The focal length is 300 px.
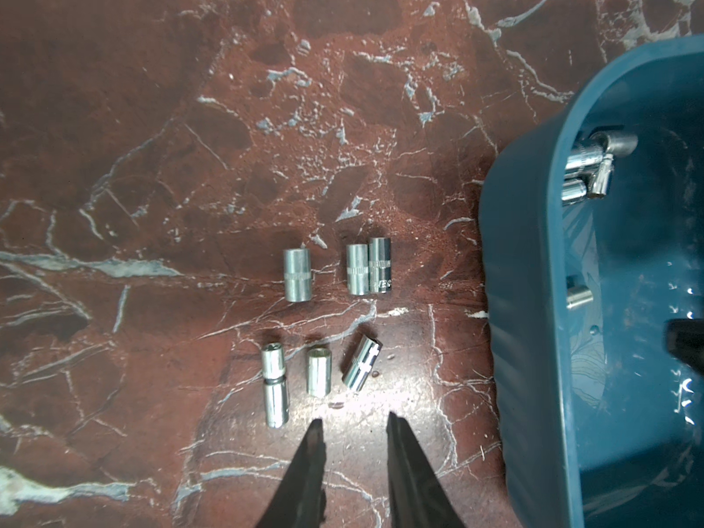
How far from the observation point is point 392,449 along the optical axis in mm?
85

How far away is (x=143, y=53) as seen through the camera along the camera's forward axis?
0.13 m

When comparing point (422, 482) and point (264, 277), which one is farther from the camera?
point (264, 277)

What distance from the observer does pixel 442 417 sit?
6.72 inches

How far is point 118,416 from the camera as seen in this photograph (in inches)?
5.69

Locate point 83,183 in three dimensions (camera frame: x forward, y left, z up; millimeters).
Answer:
(134, 119, 33)

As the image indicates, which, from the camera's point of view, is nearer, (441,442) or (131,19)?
(131,19)

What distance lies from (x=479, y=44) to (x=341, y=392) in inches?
7.44

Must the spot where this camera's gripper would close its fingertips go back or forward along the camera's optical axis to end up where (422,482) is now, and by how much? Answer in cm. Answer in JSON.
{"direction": "back", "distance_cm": 2.9}

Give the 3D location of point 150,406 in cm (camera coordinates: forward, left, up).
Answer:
(14.6, 9.8, -6.5)

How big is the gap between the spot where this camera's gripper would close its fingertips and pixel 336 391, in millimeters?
67

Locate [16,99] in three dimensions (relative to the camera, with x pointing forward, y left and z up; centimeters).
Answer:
(12.8, 14.2, 6.5)

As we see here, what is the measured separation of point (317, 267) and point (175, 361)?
0.266 feet

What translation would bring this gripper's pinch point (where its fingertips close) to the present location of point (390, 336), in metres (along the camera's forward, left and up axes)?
(0.066, -0.019, 0.013)

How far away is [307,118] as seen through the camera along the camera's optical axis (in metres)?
0.15

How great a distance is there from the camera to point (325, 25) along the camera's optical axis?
14.3cm

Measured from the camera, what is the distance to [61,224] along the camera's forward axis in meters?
0.13

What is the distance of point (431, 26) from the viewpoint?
15.1 centimetres

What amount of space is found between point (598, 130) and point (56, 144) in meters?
0.27

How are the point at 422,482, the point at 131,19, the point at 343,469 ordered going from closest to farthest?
1. the point at 422,482
2. the point at 131,19
3. the point at 343,469

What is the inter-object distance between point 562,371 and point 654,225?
148 mm

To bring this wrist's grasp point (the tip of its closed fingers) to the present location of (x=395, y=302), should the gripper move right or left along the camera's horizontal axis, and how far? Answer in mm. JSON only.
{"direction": "right", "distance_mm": 22}

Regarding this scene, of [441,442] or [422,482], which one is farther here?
[441,442]

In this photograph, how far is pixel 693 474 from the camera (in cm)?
18.6

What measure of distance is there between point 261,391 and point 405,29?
0.19 meters

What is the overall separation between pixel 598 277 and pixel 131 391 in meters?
0.26

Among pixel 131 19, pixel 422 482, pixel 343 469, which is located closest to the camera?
pixel 422 482
